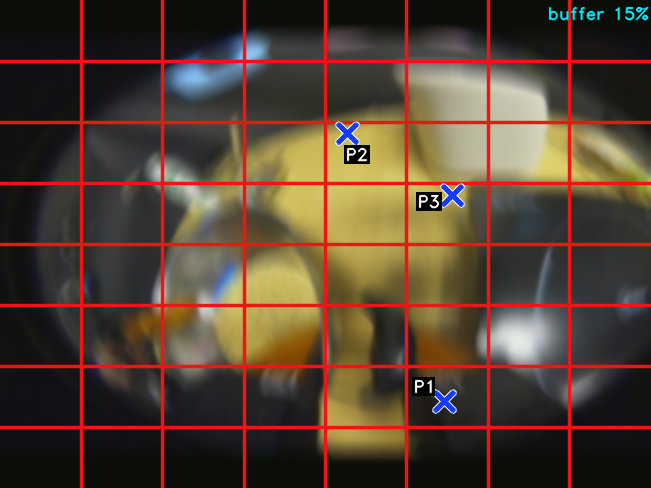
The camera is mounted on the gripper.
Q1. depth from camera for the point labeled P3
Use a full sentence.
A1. Measured from the camera, the point labeled P3 is 191 millimeters away.

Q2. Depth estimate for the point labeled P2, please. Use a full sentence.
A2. The estimated depth of the point labeled P2 from the camera is 353 millimeters.

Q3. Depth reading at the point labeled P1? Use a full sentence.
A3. Relative to the camera, the point labeled P1 sits at a depth of 38 millimeters.

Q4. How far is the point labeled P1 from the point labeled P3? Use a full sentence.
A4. Between the point labeled P1 and the point labeled P3, the distance is 223 millimeters.

